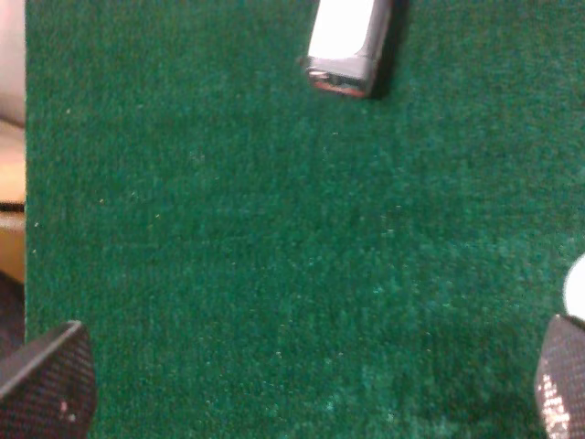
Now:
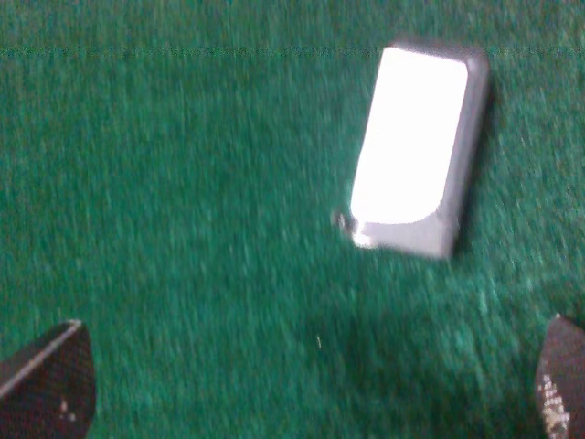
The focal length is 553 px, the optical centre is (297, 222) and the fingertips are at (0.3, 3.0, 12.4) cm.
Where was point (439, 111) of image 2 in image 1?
out of view
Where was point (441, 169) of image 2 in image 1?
[365, 13]
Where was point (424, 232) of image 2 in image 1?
[354, 65]
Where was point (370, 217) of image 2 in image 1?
[320, 55]
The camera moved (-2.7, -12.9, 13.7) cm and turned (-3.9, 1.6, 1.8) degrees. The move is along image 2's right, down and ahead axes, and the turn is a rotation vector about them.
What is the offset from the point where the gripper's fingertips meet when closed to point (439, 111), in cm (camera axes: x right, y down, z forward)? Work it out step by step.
In image 1: out of view, so can't triangulate
Estimated depth ≈ 20.8 cm
Right of the camera = (x - centre x) · depth / focal length = (439 - 297) · 20.8 / 553 = 5.3 cm
Down from the camera = (y - centre y) · depth / focal length = (111 - 222) · 20.8 / 553 = -4.2 cm
Offset = (right, down, depth) - fingertips = (5.3, -4.2, 20.8) - (0.3, 3.0, 12.4) = (5.0, -7.2, 8.4) cm
If I closed now, would that point be between the fingertips? no
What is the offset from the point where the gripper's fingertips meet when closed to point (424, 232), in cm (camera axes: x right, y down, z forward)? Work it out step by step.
In image 1: (354, 65)
Lens distortion: small
Without the rotation = (354, 65) rotated by (3.9, -1.6, -1.8) degrees = (334, 22)
Disparity in y = 22 - 232 = -210 px
Pixels from centre = 22 - 222 = -200 px
Depth = (focal length · move down - pixels from centre · move ahead) / disparity = (553 · (-12.9) - (-200) · 13.7) / (-210) = (-7133.7 - (-2740)) / (-210) = -4393.7 / (-210) = 20.9 cm
Right of the camera = (x - centre x) · depth / focal length = (424 - 297) · 20.9 / 553 = 4.8 cm
Down from the camera = (y - centre y) · depth / focal length = (232 - 222) · 20.9 / 553 = 0.4 cm
Offset = (right, down, depth) - fingertips = (4.8, 0.4, 20.9) - (0.3, 3.0, 12.4) = (4.5, -2.6, 8.5) cm
If I closed now, would that point be between the fingertips? no
